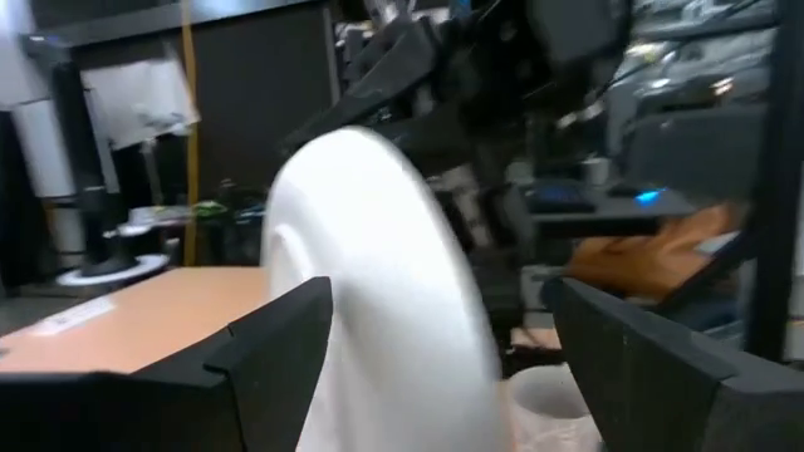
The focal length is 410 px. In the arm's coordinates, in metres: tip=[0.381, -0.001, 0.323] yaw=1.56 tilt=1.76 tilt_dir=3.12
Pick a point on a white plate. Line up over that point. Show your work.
White plate: at (378, 289)
Going straight down, the gripper lands at: (443, 299)
Error right in the picture: about -0.018 m
Error up in the picture: about 0.006 m
Picture right, in the arm's axes = (cos(yaw), sin(yaw)) = (cos(1.56), sin(1.56)) = (0.011, 1.000)
Picture up, in the arm's axes = (-sin(yaw), cos(yaw)) = (-1.000, 0.011)
Move = error right * picture right + error up * picture up = -0.018 * (0.011, 1.000) + 0.006 * (-1.000, 0.011) = (-0.006, -0.018) m
Target = tip + move = (0.381, -0.001) + (-0.006, -0.018) = (0.375, -0.019) m
Length of the move = sqrt((-0.006)^2 + (-0.018)^2) = 0.019 m
Lined up to begin with (within 0.02 m)? 0.019 < 0.02, so yes
